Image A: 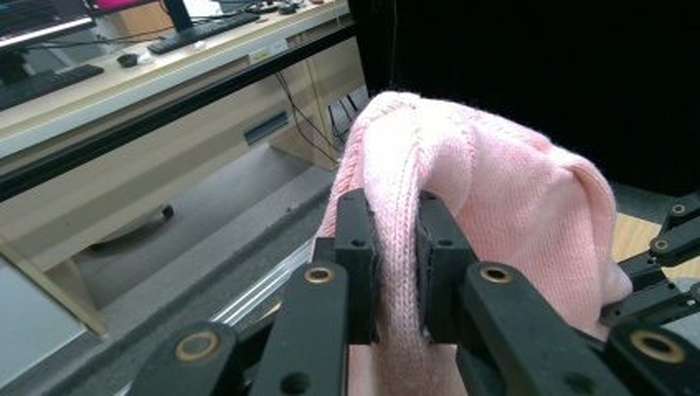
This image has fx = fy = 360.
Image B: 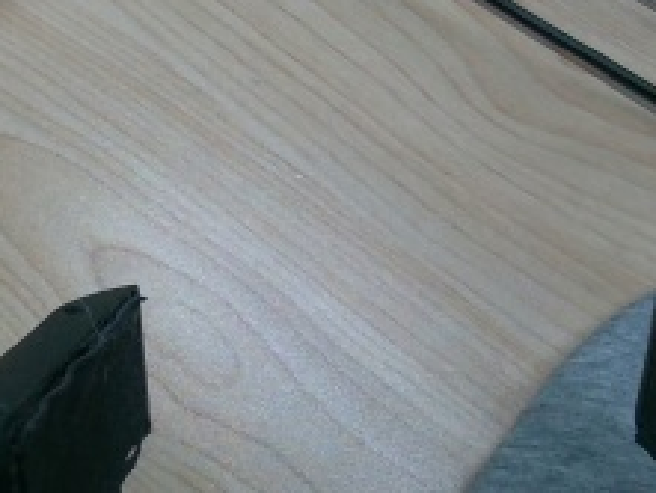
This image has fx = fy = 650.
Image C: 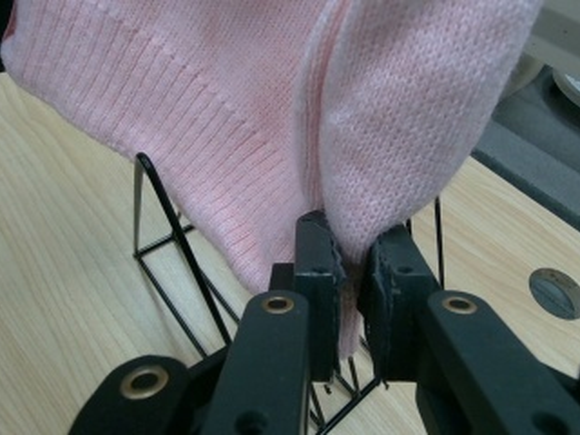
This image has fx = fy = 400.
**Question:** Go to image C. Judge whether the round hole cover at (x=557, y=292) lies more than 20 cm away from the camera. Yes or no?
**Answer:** yes

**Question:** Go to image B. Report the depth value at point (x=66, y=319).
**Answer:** 8.0 cm

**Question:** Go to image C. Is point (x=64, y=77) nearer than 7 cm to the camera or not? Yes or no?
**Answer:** no

